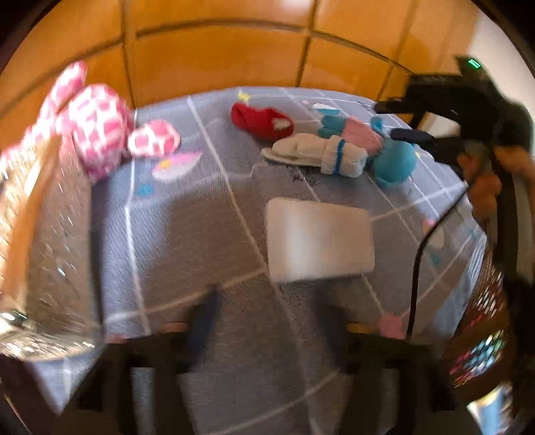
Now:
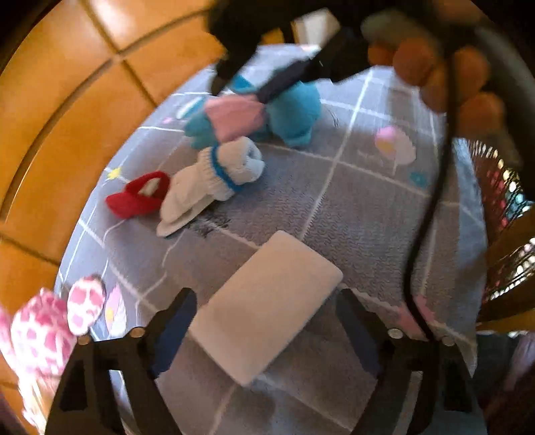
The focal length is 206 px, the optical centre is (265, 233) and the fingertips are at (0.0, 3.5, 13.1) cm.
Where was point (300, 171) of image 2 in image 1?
[373, 197]
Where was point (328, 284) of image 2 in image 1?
[362, 264]
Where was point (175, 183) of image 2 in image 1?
[299, 137]
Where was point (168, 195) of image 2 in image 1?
[287, 139]
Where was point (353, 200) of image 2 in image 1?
[392, 235]
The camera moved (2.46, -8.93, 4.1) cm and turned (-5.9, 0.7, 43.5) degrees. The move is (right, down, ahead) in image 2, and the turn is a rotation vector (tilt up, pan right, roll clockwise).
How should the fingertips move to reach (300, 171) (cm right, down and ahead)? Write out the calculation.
Same point in image 1: (373, 197)
Lens distortion: too large to triangulate
Depth by eye ≈ 18.2 cm
Right of the camera ≈ 3.2 cm
Down from the camera ≈ -5.7 cm
From the fingertips = (right, down, depth) − fingertips = (3.2, -5.7, 18.2) − (0.0, 3.5, 13.1) = (3.2, -9.2, 5.1) cm
Is that point where the fingertips would close? no
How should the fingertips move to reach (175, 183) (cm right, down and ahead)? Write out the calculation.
Same point in image 1: (299, 137)
Lens distortion: too large to triangulate
Depth by eye ≈ 18.0 cm
Right of the camera ≈ -8.7 cm
Down from the camera ≈ -4.8 cm
From the fingertips = (right, down, depth) − fingertips = (-8.7, -4.8, 18.0) − (0.0, 3.5, 13.1) = (-8.7, -8.3, 4.9) cm
Is that point where the fingertips would close? no
